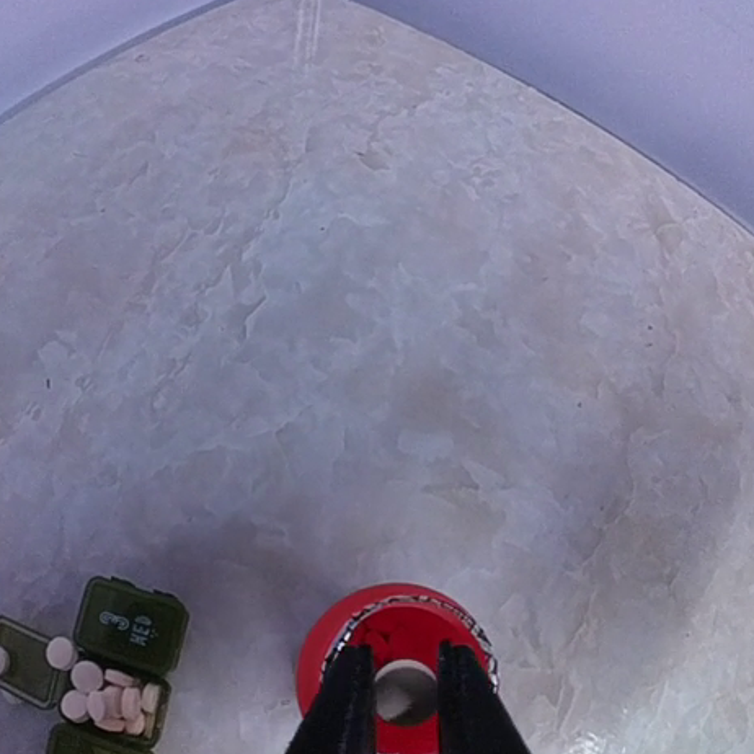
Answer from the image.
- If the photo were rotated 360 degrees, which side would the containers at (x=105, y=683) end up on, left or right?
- Left.
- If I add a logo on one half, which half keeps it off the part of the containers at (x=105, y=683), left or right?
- Right.
